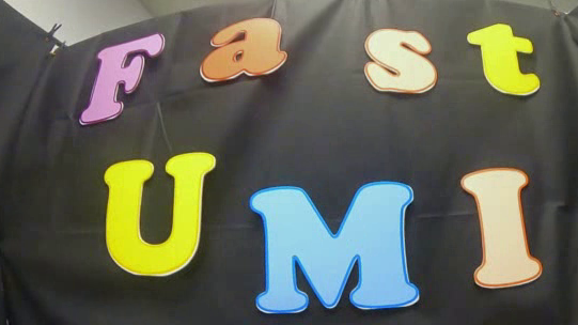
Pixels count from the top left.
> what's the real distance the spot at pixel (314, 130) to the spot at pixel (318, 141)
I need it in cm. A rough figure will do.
Around 3 centimeters.
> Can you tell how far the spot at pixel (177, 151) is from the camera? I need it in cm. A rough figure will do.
Somewhere near 78 centimeters.
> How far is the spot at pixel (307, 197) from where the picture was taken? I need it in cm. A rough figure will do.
Estimated at 72 centimeters.
